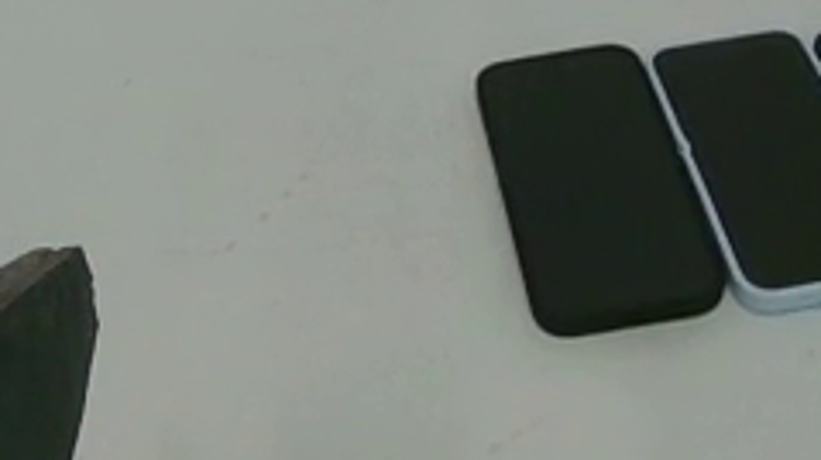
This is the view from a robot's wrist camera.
### Which vertical line of a 3x3 composition grid lies farther from the light blue case seen at [774, 303]: right or left?
left

### Where should a robot be, right or left of the black phone seen at [613, 238], to pull it away from the side edge of the picture it's nearest?
left

